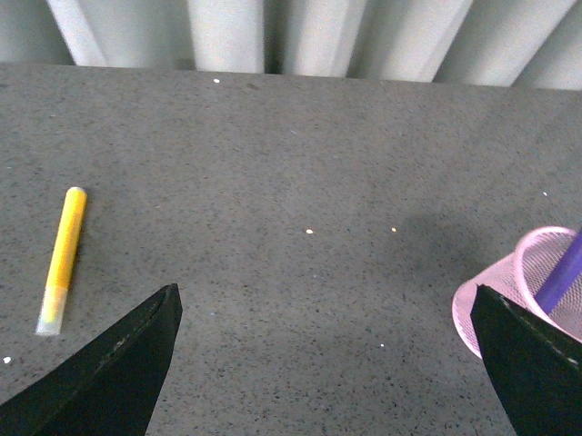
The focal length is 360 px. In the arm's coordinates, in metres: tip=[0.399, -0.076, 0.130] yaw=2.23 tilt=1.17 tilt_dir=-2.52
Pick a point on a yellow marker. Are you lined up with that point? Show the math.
Yellow marker: pixel (75, 200)
Going straight down, the gripper lands at: (275, 419)
Gap right in the image ≈ -0.187 m
Gap up in the image ≈ 0.168 m
Image right, in the arm's axes = (cos(yaw), sin(yaw)) = (cos(2.23), sin(2.23)) = (-0.612, 0.790)
Image up, in the arm's axes = (-sin(yaw), cos(yaw)) = (-0.790, -0.612)
Move = gap right · image right + gap up · image up = -0.187 · (-0.612, 0.790) + 0.168 · (-0.790, -0.612) = (-0.018, -0.251) m
Goal = tip + move = (0.399, -0.076) + (-0.018, -0.251) = (0.381, -0.327) m
Distance to move = √((-0.018)² + (-0.251)²) = 0.252 m
Lined up (within 0.02 m)? 0.252 ≥ 0.02, so no
